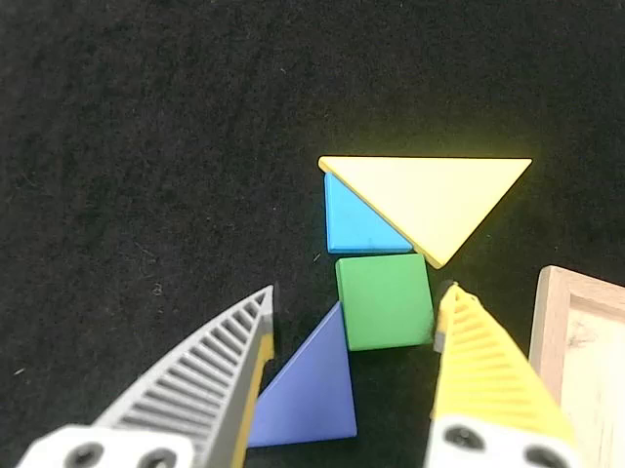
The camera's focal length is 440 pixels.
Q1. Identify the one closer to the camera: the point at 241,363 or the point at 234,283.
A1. The point at 241,363.

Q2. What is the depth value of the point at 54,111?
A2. 194 mm.

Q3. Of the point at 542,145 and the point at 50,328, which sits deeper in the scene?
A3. The point at 542,145.

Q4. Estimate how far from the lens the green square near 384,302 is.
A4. 171 mm.

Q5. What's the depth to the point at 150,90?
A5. 202 mm.

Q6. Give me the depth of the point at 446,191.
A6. 191 mm.

